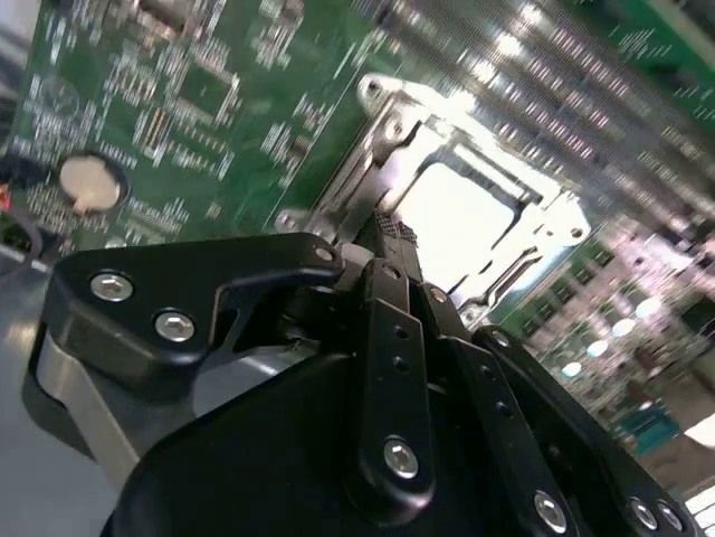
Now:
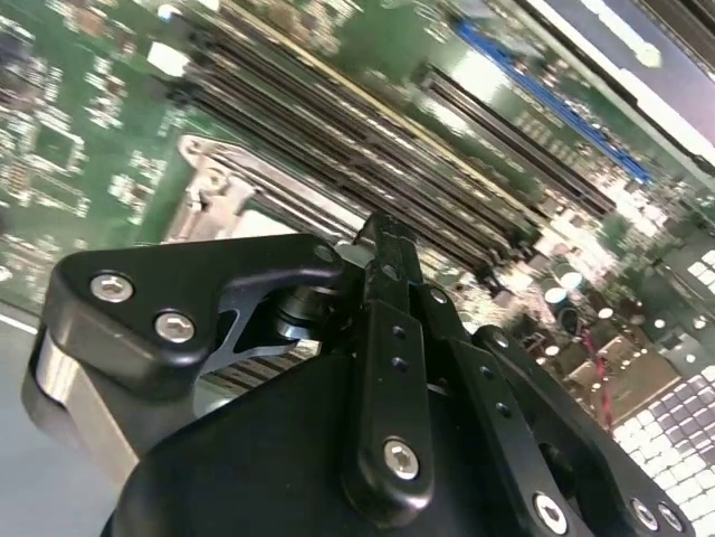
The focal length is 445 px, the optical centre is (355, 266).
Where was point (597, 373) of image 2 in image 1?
out of view
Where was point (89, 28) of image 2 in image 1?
out of view
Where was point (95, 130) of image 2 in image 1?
[256, 68]
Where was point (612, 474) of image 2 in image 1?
on the gripper
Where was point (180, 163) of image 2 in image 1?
[351, 111]
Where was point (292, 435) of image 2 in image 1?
on the gripper
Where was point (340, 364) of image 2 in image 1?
on the gripper
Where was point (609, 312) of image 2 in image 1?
out of view
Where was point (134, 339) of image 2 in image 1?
on the gripper
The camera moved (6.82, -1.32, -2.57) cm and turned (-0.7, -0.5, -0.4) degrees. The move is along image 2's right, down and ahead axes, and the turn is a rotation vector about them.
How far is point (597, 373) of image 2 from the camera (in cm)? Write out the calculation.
In image 1: out of view, so can't triangulate
Depth ≈ 20.5 cm
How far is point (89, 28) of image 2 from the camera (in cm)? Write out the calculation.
In image 1: out of view, so can't triangulate
Depth ≈ 14.7 cm
